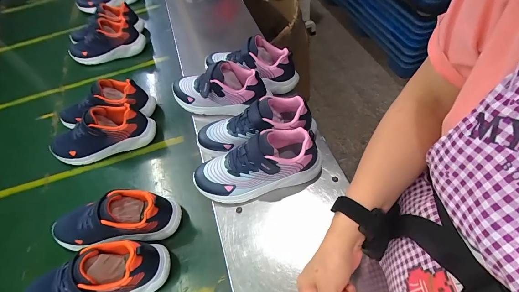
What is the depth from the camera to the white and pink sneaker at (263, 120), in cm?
55.9
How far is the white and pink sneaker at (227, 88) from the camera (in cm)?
64.3
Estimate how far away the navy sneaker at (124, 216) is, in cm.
51.6
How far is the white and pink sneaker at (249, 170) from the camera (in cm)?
51.4
